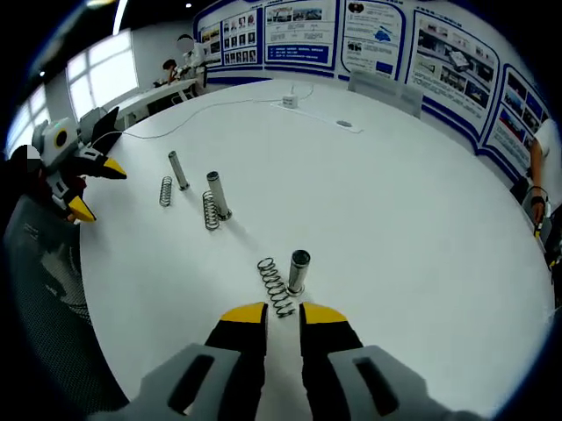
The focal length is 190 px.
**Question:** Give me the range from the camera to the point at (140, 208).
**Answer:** 20.8 centimetres

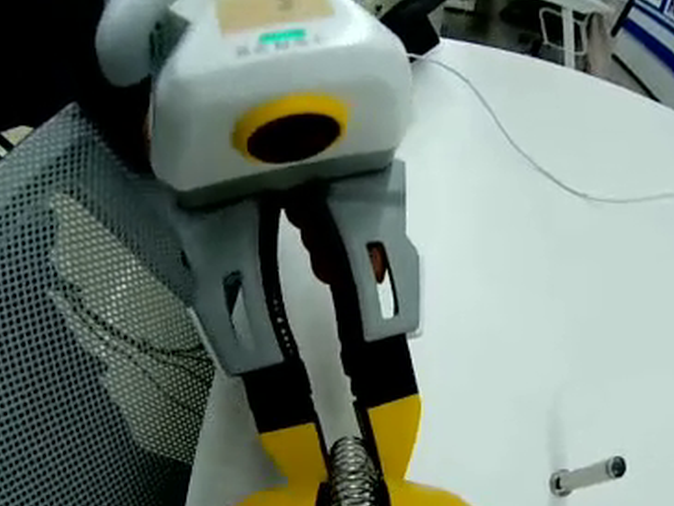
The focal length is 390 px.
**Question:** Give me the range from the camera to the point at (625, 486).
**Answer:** 16.4 centimetres

